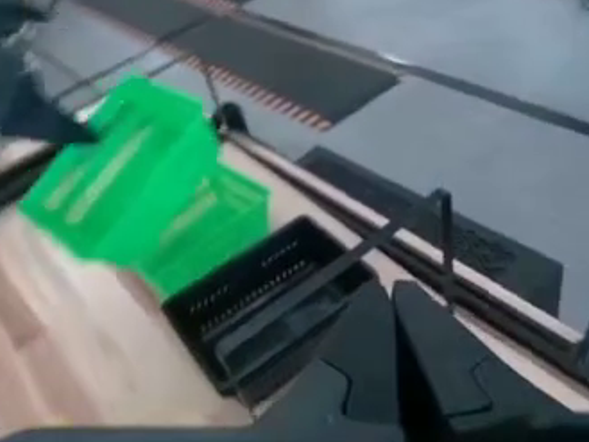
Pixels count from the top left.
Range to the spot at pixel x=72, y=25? 4.07m
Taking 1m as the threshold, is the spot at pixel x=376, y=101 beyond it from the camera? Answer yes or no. yes
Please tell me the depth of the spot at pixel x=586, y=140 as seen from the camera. 2.00m
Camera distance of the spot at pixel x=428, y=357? 0.07m
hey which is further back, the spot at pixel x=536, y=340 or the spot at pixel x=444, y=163 the spot at pixel x=444, y=163
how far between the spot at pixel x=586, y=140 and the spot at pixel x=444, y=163 0.51m
